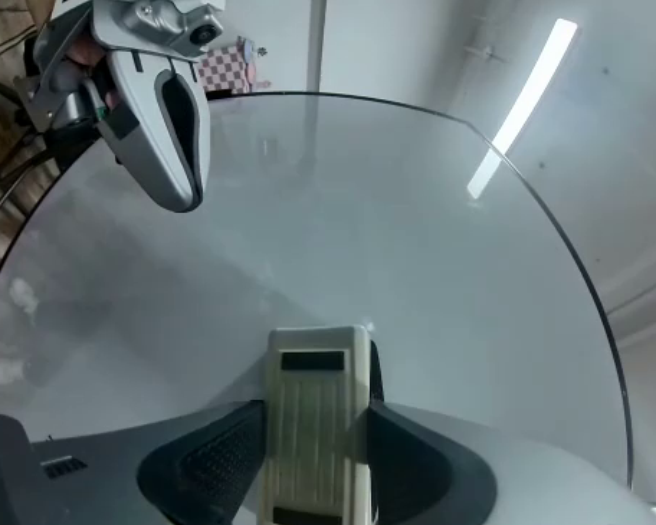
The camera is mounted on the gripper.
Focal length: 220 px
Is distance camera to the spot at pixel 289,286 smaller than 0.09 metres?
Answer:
No.
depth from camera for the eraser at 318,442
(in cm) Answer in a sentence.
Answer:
The eraser at 318,442 lies at roughly 7.8 centimetres from the camera.
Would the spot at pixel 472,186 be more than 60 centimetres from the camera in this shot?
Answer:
No.
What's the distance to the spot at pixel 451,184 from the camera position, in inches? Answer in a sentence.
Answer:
Looking through the camera, the spot at pixel 451,184 is about 9.6 inches away.
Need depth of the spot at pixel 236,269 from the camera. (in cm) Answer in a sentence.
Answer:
Seen from the camera, the spot at pixel 236,269 lies at a depth of 14.7 centimetres.
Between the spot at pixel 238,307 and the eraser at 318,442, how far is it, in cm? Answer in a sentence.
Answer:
Taking depth into account, the eraser at 318,442 and the spot at pixel 238,307 are 9.3 centimetres apart.
